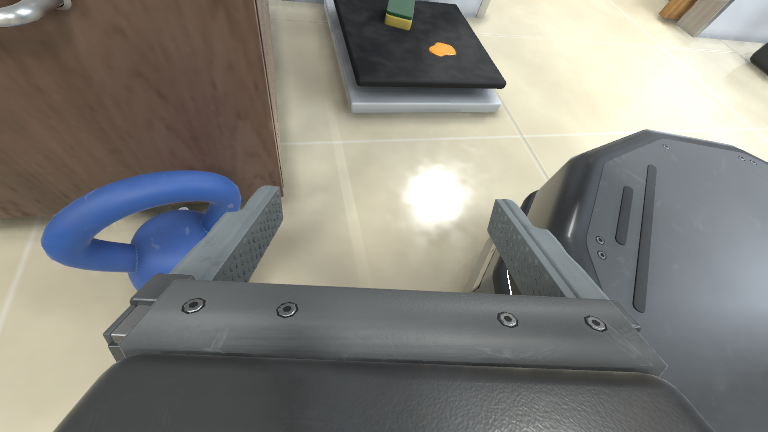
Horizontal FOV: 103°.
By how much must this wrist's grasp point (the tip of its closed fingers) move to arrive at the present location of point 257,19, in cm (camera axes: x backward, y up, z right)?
(-12.0, 17.8, -11.9)

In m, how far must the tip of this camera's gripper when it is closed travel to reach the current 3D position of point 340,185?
0.42

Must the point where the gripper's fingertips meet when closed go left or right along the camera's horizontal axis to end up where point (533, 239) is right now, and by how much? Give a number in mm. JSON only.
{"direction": "right", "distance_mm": 60}

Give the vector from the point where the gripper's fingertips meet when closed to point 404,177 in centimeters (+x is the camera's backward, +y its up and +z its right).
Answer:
(-44.9, 7.3, 3.9)

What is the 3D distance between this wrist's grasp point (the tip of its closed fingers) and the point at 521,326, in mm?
103

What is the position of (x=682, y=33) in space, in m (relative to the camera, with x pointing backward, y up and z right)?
(-1.335, 0.792, 1.295)

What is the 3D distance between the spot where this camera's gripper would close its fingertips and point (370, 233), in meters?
0.37

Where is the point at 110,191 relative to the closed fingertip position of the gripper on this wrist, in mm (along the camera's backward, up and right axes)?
(-100, 17, -237)

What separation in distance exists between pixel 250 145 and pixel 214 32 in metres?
0.14

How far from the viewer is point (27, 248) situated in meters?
0.42

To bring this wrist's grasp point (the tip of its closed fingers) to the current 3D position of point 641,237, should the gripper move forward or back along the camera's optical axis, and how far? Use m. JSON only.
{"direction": "forward", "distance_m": 0.119}

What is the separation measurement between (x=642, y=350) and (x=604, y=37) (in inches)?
59.46

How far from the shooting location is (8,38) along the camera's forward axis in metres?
0.24

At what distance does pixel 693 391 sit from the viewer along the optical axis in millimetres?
216

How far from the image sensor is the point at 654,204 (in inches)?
12.32

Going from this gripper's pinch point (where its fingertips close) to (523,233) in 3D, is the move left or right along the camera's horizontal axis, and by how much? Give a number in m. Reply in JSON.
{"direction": "right", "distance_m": 0.058}

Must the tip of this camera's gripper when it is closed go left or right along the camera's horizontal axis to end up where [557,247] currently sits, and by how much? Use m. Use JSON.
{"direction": "right", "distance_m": 0.067}

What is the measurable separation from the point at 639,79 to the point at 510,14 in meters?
0.49

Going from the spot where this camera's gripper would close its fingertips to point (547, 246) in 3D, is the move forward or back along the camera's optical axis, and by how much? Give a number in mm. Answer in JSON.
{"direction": "back", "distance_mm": 42}

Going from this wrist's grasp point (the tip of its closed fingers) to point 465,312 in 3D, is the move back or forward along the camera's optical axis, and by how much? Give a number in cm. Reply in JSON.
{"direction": "back", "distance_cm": 9.2}
